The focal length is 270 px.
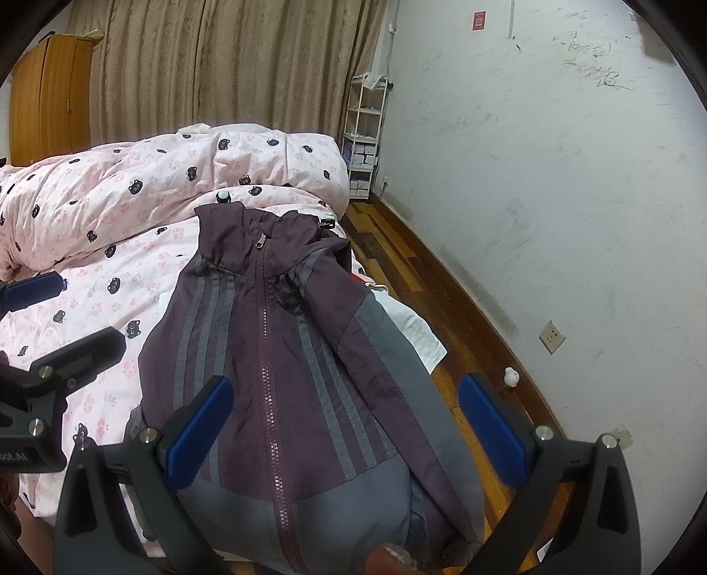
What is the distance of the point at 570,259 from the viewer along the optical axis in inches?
24.52

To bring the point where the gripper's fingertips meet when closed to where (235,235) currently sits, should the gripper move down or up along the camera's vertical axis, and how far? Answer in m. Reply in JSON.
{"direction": "up", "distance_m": 0.101}

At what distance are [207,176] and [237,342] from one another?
0.462 metres

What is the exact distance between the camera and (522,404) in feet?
2.697

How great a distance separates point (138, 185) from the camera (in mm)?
396

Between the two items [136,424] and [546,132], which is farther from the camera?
[546,132]

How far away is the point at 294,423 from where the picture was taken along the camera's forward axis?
0.204 metres

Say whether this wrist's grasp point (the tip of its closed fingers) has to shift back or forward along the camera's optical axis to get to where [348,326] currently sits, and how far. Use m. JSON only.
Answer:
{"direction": "forward", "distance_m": 0.079}

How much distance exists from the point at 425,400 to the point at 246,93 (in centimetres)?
218.7

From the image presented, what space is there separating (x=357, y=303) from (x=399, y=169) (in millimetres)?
1650

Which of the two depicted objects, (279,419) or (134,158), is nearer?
(279,419)

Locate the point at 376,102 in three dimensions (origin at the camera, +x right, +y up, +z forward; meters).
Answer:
(0.221, 1.412, 1.605)

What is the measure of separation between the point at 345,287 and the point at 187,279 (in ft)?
0.622

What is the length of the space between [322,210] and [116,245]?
1.626ft

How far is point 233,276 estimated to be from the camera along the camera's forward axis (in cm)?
27.0

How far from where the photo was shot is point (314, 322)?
267 millimetres

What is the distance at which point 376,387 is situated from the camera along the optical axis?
200 millimetres

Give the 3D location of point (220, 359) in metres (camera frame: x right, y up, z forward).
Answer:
(-0.111, -0.055, 0.217)

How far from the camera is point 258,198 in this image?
56.3cm

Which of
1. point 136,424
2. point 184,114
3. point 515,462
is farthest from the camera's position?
point 184,114

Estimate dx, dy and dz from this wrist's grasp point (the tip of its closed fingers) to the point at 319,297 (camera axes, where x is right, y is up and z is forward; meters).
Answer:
(-0.023, 0.036, 0.087)

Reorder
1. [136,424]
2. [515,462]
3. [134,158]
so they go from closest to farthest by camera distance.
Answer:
[515,462]
[136,424]
[134,158]

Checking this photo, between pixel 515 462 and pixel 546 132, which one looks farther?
pixel 546 132

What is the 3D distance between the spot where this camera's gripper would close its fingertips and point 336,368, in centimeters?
12.1

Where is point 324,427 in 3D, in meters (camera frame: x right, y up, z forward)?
(-0.018, -0.106, 0.202)

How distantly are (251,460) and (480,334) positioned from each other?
110.5 centimetres

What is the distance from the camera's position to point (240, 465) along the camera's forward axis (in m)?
0.174
